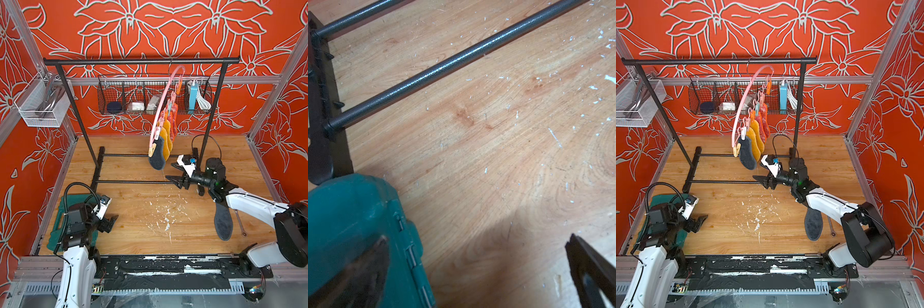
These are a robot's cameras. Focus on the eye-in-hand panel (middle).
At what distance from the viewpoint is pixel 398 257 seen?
114mm

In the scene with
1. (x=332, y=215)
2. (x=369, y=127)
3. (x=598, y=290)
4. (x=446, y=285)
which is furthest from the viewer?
(x=369, y=127)

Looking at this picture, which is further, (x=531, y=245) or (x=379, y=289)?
(x=531, y=245)

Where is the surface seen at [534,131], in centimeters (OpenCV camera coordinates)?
(7.4, -2.2, 17.1)

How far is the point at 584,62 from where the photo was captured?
189 millimetres

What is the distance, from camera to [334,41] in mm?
298

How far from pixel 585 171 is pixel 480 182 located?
9.3 cm

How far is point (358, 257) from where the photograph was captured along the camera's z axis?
8.2 cm

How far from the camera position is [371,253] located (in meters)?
0.086

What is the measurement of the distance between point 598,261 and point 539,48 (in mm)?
221

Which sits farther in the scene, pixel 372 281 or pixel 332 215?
pixel 332 215

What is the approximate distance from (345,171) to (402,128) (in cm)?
6.9

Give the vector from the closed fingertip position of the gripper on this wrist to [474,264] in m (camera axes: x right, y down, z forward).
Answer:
(0.005, 0.035, 0.044)

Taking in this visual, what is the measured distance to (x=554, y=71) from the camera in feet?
0.632

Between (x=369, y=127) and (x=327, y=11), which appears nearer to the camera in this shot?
(x=369, y=127)

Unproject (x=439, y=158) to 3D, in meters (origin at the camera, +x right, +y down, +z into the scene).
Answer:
(-0.023, 0.004, 0.181)

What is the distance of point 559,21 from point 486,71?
121mm

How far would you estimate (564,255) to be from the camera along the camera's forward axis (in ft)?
0.427

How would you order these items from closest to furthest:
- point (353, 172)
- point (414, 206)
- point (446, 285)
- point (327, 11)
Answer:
1. point (446, 285)
2. point (414, 206)
3. point (353, 172)
4. point (327, 11)

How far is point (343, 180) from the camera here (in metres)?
0.126

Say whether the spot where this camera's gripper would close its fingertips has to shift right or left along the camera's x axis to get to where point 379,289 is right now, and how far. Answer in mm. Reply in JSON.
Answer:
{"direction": "left", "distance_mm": 47}

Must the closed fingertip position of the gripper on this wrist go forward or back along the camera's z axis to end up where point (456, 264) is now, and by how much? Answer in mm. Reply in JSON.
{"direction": "forward", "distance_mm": 46}

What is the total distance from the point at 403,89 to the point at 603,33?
254 millimetres

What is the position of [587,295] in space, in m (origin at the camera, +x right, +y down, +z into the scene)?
(0.057, 0.060, 0.076)

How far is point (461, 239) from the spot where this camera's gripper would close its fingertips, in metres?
0.056

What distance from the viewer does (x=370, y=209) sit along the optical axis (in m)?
0.117

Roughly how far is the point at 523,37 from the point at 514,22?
1.29 inches
